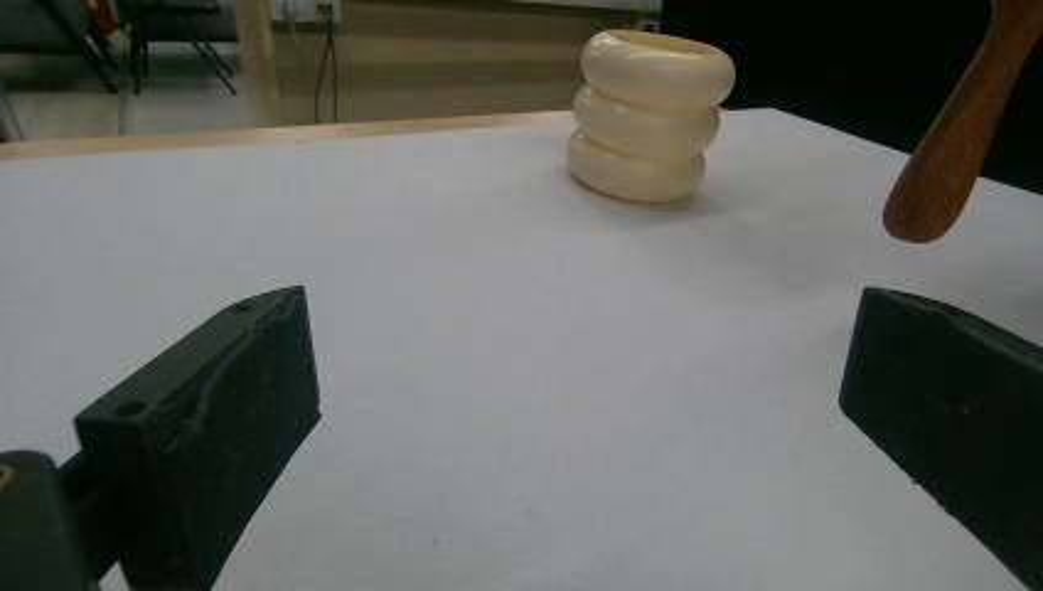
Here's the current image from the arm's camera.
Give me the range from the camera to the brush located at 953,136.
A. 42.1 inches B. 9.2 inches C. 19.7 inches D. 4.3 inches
B. 9.2 inches
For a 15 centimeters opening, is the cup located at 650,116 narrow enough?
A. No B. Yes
B. Yes
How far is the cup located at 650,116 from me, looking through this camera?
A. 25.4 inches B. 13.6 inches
B. 13.6 inches
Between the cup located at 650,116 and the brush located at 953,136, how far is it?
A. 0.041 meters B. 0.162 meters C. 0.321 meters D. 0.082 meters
B. 0.162 meters
